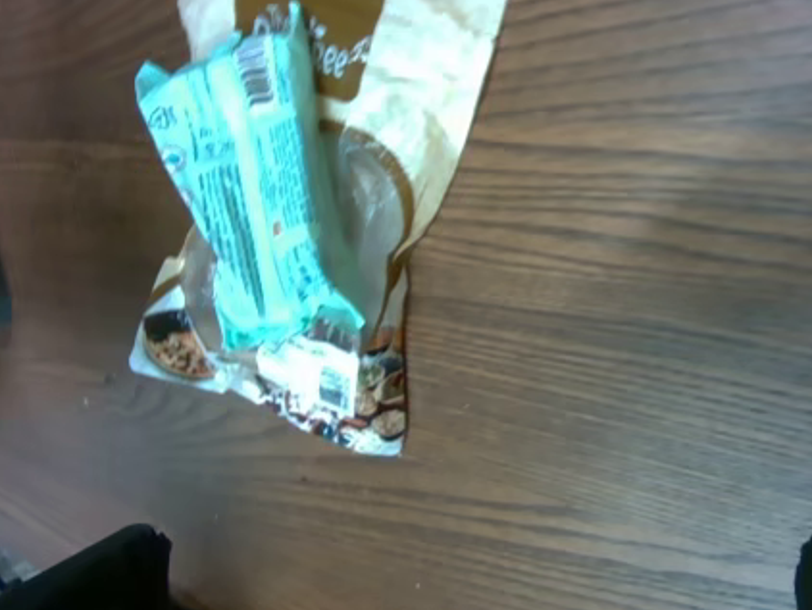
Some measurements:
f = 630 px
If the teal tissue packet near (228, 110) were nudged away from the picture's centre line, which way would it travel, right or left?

left

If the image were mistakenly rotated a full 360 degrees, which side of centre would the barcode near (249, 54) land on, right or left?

left

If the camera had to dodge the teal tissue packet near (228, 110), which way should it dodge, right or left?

right

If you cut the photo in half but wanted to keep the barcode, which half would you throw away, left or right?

right

